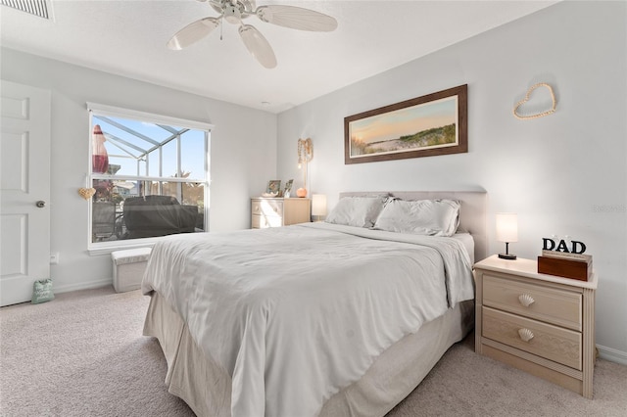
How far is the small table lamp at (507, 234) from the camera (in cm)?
209.4
